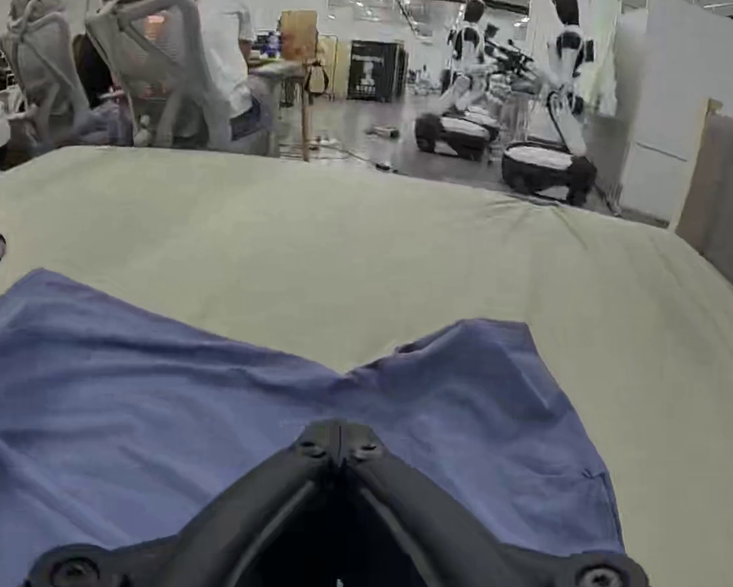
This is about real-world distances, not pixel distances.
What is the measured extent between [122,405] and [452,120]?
348.9 centimetres

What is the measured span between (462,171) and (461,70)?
0.971m

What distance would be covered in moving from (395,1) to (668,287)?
24.500 feet

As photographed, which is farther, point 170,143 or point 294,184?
point 170,143

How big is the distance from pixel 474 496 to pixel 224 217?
538 mm

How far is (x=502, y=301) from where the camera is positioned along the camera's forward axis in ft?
1.487

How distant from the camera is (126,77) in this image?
0.898 m

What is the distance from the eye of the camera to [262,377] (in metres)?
0.294

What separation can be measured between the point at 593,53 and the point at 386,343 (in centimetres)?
277.8

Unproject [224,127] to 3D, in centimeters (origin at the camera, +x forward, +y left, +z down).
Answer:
(106.1, 44.6, -51.7)

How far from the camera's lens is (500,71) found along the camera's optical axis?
274.8cm

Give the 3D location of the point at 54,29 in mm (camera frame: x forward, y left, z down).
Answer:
(882, 1217, -1000)

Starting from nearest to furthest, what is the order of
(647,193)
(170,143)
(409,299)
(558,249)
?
(409,299), (558,249), (170,143), (647,193)

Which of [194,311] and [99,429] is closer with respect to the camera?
[99,429]

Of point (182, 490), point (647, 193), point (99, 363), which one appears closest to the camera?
point (182, 490)

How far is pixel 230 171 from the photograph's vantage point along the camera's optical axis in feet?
2.661

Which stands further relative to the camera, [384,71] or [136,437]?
[384,71]

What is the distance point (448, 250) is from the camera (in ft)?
1.832

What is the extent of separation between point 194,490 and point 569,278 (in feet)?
1.764

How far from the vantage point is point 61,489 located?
0.599 feet

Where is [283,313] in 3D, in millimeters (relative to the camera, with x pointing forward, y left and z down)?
(390, 86, 22)

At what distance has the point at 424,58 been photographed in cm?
582.7

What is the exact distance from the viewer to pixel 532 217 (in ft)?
2.432
